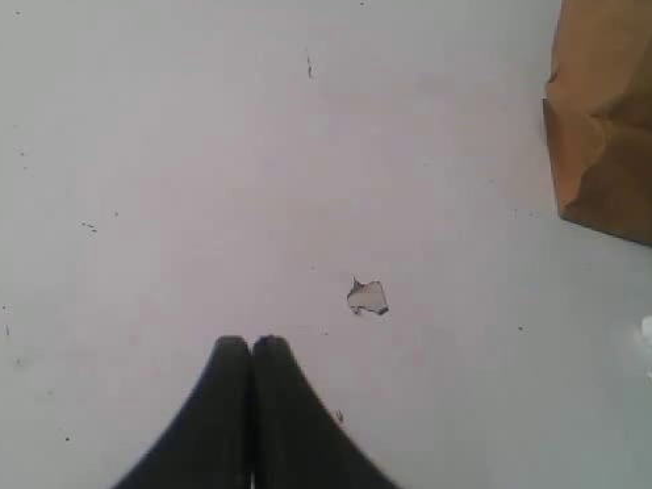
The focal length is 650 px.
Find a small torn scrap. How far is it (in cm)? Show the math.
Pixel: (366, 296)
Edge pixels: (347, 296), (384, 296)
Apparent size = 384 - 347 = 37 px
True size ~ 1.9 cm
Depth = focal length * true size / apparent size = 650 * 1.9 / 37 = 33.4 cm
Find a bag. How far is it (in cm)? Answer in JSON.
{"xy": [605, 90], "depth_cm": 36.2}
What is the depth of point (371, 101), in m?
0.453
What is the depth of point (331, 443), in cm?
8.1
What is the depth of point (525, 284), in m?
0.347
